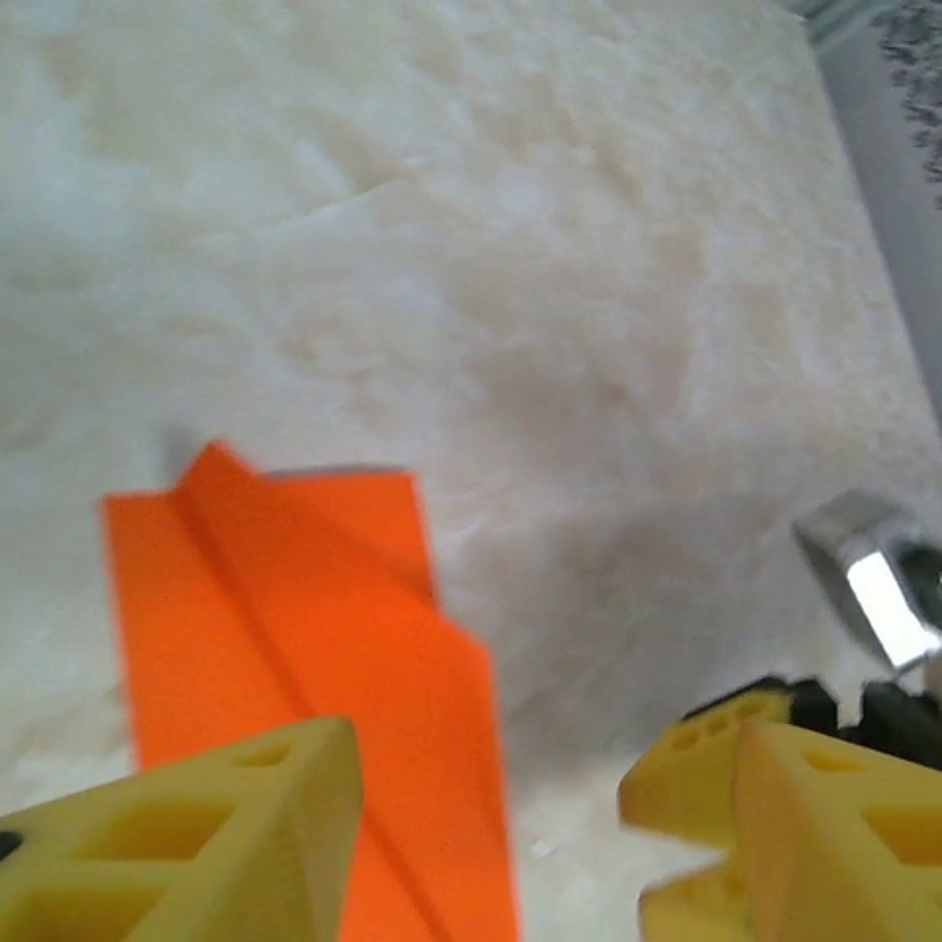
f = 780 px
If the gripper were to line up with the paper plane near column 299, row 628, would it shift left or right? Looks like left.
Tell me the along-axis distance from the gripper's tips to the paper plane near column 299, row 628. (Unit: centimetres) I'd say 10.7 centimetres.
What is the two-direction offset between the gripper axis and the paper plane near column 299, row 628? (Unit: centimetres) Shift 7.0 centimetres to the left and 6.2 centimetres down.
